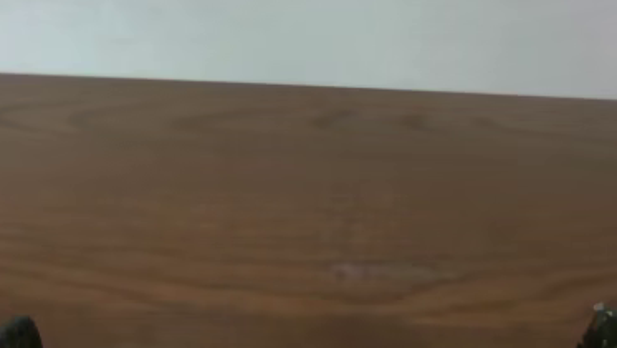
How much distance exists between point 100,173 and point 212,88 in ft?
0.629

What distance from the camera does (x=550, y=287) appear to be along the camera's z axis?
0.348 metres

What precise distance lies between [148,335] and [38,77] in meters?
0.422

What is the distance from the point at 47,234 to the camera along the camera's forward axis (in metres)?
0.373

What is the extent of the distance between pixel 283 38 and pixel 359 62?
0.088 m

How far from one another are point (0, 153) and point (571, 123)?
549 mm

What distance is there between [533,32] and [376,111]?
19.2cm

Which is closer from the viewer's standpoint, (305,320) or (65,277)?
(305,320)

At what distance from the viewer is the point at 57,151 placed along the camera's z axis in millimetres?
468

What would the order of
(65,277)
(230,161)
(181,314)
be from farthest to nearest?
(230,161) → (65,277) → (181,314)

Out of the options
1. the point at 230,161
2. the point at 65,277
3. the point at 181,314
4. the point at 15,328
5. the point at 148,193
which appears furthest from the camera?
the point at 230,161

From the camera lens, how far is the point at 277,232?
1.265 feet

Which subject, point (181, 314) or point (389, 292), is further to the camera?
point (389, 292)

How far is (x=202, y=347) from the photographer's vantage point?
0.297 metres

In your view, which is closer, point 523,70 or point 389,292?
point 389,292

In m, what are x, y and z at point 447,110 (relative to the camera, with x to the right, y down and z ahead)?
(0.147, -0.067, 0.569)

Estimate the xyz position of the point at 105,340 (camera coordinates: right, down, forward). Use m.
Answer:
(-0.114, 0.093, 0.298)

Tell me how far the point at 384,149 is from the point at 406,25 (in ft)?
0.531

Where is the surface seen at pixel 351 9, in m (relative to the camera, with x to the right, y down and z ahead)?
(0.045, -0.173, 0.564)

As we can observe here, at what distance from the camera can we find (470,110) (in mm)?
575

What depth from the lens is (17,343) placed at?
0.085 meters

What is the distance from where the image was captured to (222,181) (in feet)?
1.436

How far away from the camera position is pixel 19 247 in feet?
1.183
